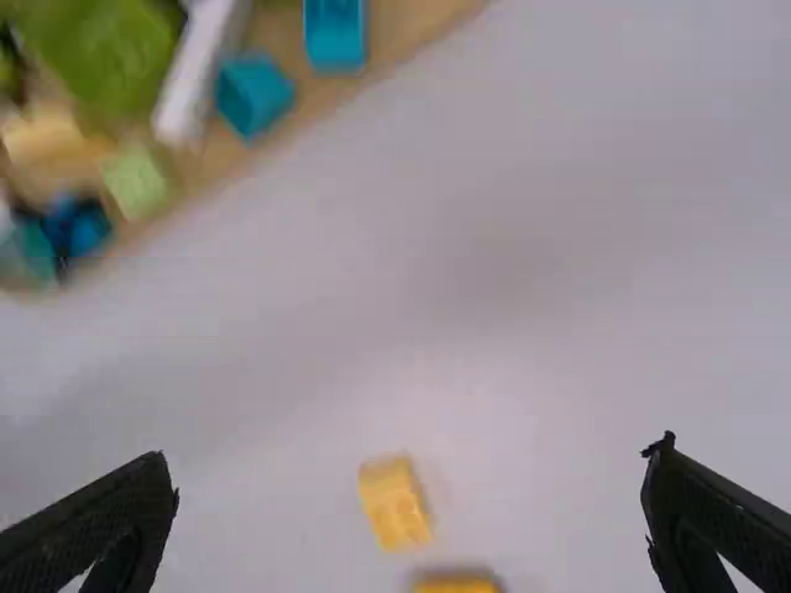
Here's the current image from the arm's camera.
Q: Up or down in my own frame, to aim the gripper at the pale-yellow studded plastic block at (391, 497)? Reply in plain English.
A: For pointing at the pale-yellow studded plastic block at (391, 497), the required vertical shift in gripper coordinates is down.
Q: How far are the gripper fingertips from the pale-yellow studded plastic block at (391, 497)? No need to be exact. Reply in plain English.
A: The pale-yellow studded plastic block at (391, 497) is located 21 cm from the end effector's fingertips.
